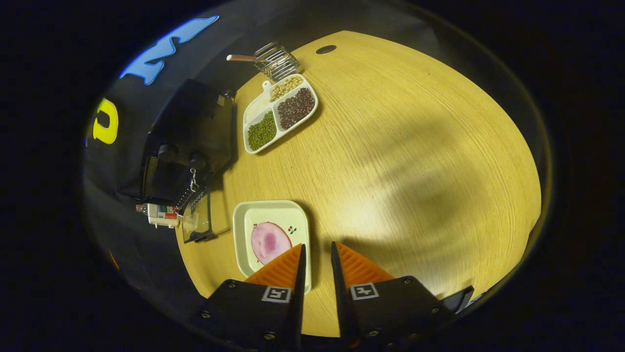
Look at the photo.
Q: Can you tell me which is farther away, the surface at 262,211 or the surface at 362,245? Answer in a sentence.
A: The surface at 262,211 is further away.
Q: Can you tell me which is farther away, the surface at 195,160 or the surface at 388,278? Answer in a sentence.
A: The surface at 195,160 is further away.
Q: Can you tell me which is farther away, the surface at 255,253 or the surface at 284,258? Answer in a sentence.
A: The surface at 255,253 is further away.
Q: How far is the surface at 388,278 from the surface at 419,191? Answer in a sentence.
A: The distance is about 94 millimetres.
